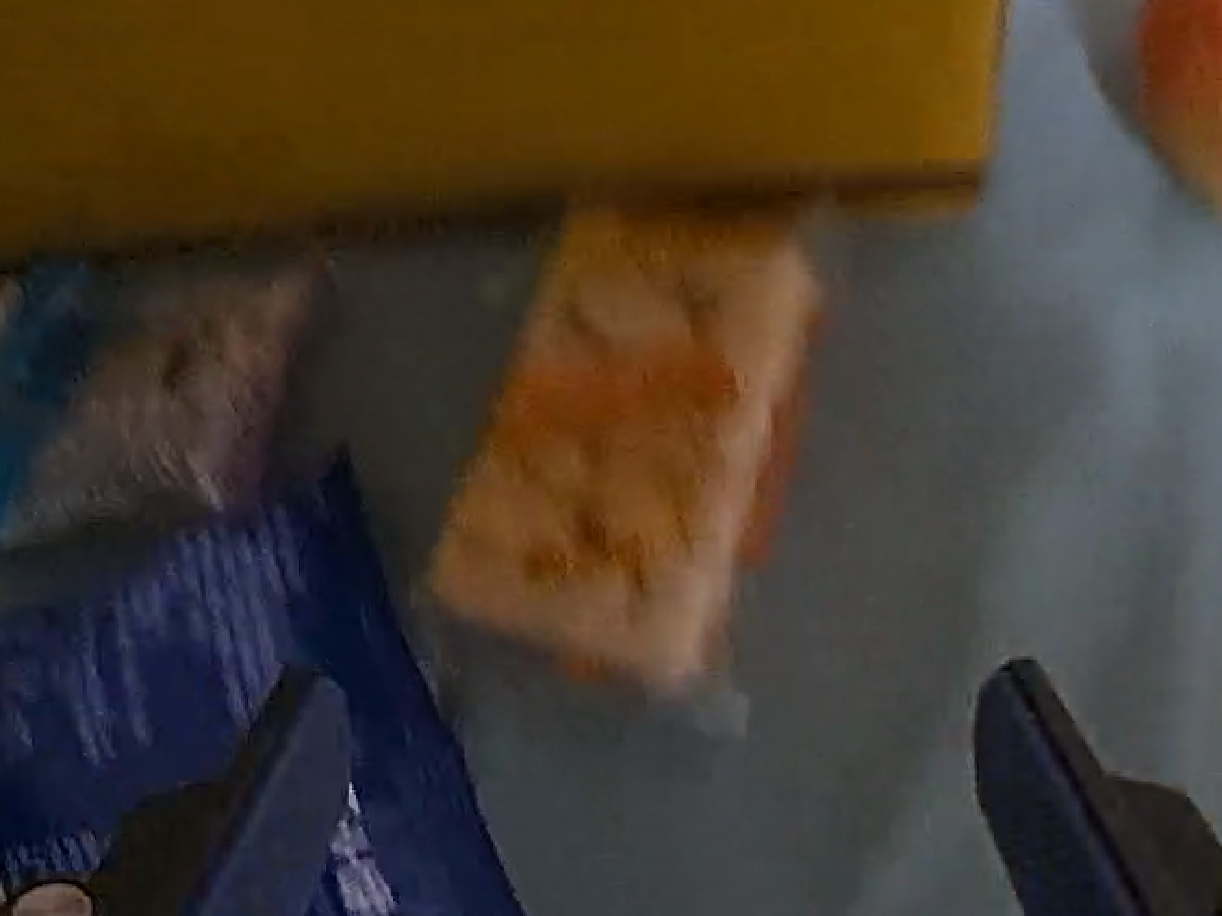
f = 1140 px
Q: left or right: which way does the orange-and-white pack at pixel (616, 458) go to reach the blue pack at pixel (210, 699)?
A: left
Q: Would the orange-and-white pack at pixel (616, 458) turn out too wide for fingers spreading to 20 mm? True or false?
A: true
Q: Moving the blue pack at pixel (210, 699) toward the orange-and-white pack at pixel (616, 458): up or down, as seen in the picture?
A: up
